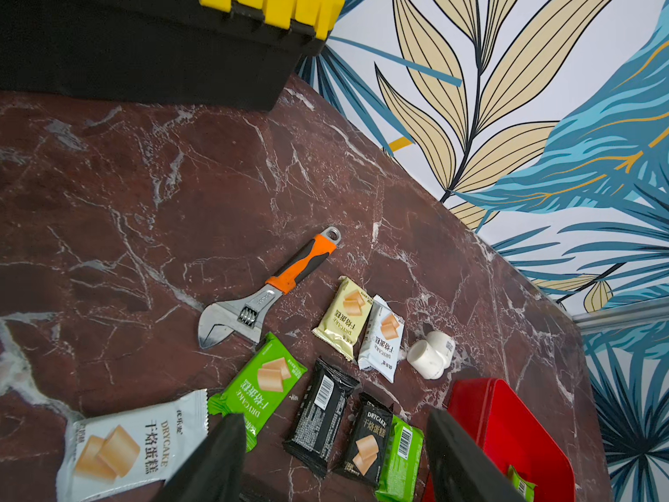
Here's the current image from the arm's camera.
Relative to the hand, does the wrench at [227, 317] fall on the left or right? left
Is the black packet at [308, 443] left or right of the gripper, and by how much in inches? 0.9 left
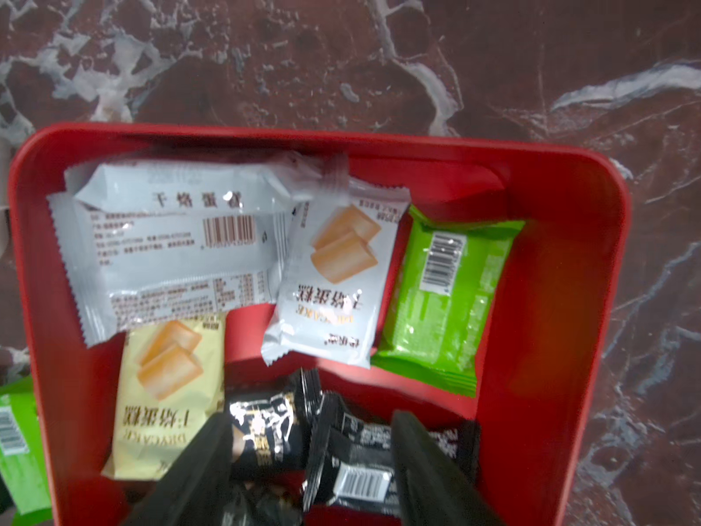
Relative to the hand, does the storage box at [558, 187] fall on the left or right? right
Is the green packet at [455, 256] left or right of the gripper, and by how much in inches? 2.6 right
